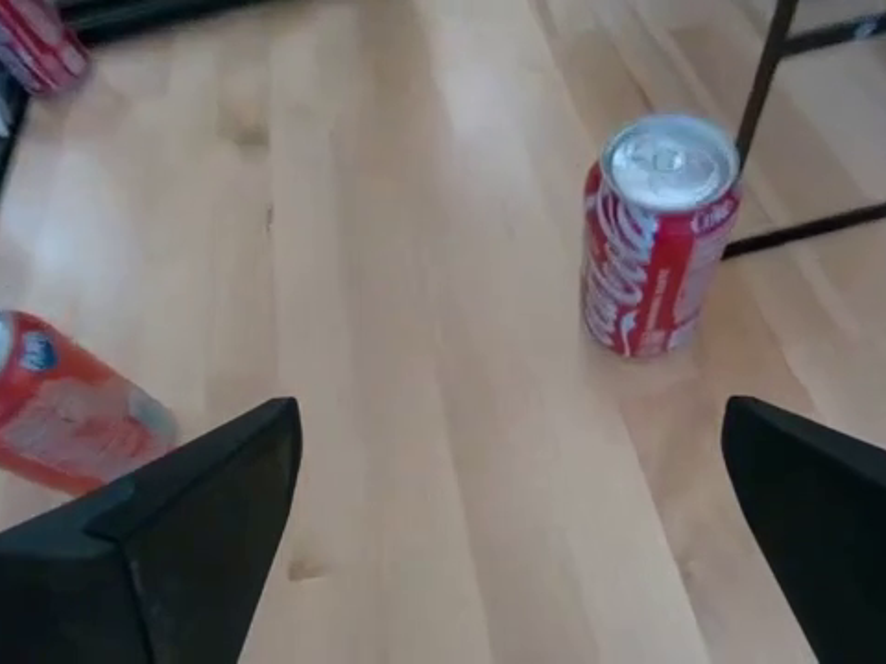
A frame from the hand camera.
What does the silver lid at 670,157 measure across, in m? Approximately 0.053 m
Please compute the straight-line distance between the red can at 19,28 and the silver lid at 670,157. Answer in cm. Approximately 55.5 cm
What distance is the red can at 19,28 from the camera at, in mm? Approximately 501 mm
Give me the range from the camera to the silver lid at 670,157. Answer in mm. Approximately 246 mm
